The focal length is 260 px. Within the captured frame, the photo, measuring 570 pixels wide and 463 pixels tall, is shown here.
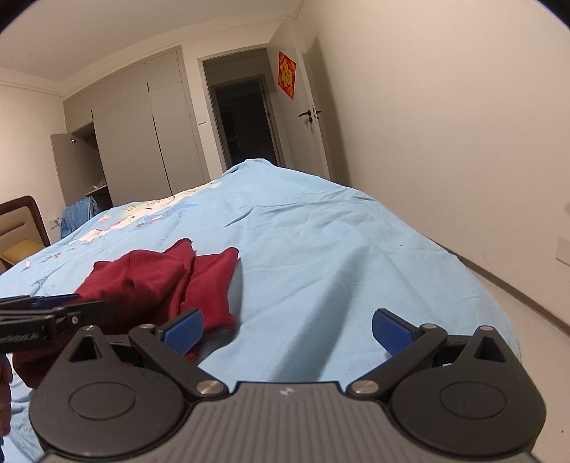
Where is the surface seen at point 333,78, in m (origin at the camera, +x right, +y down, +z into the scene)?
(0.460, -1.643, 2.184)

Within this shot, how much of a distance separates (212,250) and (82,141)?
381.5 centimetres

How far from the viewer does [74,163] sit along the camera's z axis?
2.492 meters

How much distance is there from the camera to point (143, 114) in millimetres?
2502

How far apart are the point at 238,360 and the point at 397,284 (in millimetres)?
138

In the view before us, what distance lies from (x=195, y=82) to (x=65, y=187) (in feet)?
6.678

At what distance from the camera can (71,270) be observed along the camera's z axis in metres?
0.570

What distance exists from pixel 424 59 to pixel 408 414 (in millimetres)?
1669

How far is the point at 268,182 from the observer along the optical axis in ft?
2.684

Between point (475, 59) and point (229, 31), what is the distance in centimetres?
281.6

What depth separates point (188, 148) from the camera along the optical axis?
9.038ft

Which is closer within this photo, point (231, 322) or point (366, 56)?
point (231, 322)

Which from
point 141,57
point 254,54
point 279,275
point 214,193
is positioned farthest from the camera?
point 254,54

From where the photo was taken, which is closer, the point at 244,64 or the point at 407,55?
the point at 407,55

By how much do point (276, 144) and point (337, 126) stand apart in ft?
6.568

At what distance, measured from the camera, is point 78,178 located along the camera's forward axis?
2563 mm

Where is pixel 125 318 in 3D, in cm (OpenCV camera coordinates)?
(-13.7, 6.1, 18.7)

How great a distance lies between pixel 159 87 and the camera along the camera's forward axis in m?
2.438

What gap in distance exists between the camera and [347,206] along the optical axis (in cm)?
45.4

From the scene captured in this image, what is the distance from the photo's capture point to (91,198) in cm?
231.7

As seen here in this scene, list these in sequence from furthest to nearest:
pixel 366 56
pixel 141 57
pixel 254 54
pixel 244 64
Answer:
pixel 244 64
pixel 254 54
pixel 141 57
pixel 366 56

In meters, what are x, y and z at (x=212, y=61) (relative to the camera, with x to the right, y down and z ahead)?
(-0.918, -2.283, 2.575)

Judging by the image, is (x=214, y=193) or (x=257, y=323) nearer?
(x=257, y=323)
